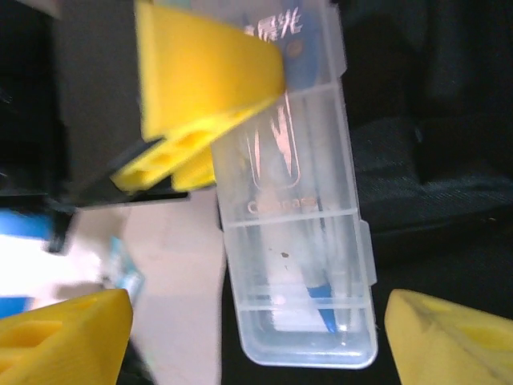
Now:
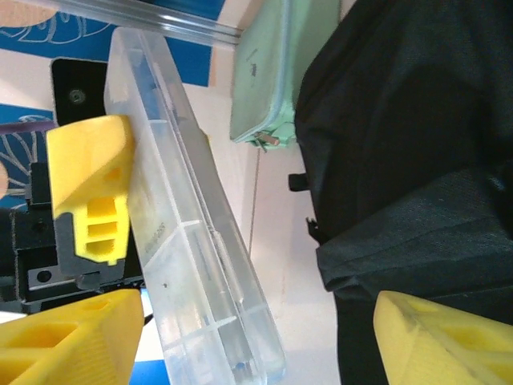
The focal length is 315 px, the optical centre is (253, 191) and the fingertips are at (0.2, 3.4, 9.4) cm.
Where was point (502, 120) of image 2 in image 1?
[434, 83]
